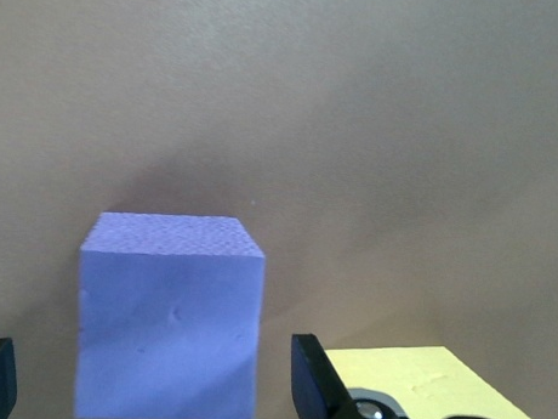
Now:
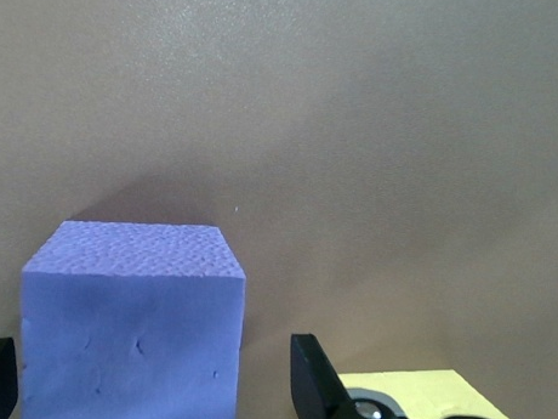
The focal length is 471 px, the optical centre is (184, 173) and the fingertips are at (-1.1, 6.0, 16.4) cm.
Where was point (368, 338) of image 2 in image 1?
[368, 316]
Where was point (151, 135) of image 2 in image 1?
[178, 137]
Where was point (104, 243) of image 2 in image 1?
[142, 230]
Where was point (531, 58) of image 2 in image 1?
[513, 71]
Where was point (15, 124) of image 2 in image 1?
[61, 128]
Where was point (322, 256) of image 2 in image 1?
[327, 244]
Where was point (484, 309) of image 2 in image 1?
[471, 291]
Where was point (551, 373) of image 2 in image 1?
[531, 348]
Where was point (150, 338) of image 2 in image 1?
[185, 307]
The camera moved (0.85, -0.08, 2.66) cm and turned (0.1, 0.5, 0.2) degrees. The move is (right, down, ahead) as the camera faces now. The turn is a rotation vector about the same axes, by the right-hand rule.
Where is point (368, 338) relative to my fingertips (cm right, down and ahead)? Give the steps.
Same point in image 1: (368, 316)
Lens distortion: small
Corrected for the turn = (368, 316) rotated by (-0.1, -0.5, -0.2) degrees = (364, 316)
Shift in y = 316 - 338 = -22 px
Pixels from centre = 316 - 173 = 143 px
Depth = (focal length * move down - pixels from centre * move ahead) / shift = (471 * (-0.08) - 143 * 2.66) / (-22) = (-37.68 - 380.38) / (-22) = -418.06 / (-22) = 19.0 cm
Right of the camera = (x - centre x) * depth / focal length = (368 - 184) * 19.0 / 471 = 7.4 cm
Down from the camera = (y - centre y) * depth / focal length = (338 - 173) * 19.0 / 471 = 6.7 cm
Offset = (right, down, depth) - fingertips = (7.4, 6.7, 19.0) - (-1.1, 6.0, 16.4) = (8.5, 0.7, 2.6) cm
Between the fingers? no
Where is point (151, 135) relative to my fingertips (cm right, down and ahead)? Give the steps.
Same point in image 1: (178, 137)
Lens distortion: small
Corrected for the turn = (178, 137) rotated by (-0.1, -0.5, -0.2) degrees = (174, 138)
Shift in x = 174 - 151 = 23 px
Pixels from centre = 174 - 184 = -10 px
Depth = (focal length * move right - pixels from centre * move ahead) / shift = (471 * 0.85 - (-10) * 2.66) / 23 = (400.35 - (-26.6)) / 23 = 426.95 / 23 = 18.6 cm
Right of the camera = (x - centre x) * depth / focal length = (151 - 184) * 18.6 / 471 = -1.3 cm
Down from the camera = (y - centre y) * depth / focal length = (135 - 173) * 18.6 / 471 = -1.5 cm
Offset = (right, down, depth) - fingertips = (-1.3, -1.5, 18.6) - (-1.1, 6.0, 16.4) = (-0.2, -7.5, 2.2) cm
Between the fingers? no
